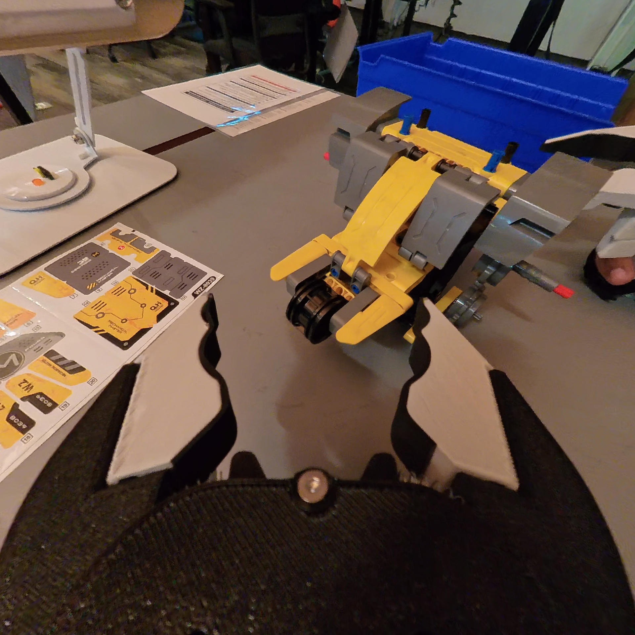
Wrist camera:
* **range delta the printed sheet at 240,96 minus the grey worktop at 240,206:** 0.178 meters
* **the printed sheet at 240,96 distance from the spot at 173,224:** 0.363 meters
* **the red-tipped axle at 549,283/the sticker sheet at 103,302 closer to camera:** the red-tipped axle
* **range to the book stand at 68,192:** 0.267 meters
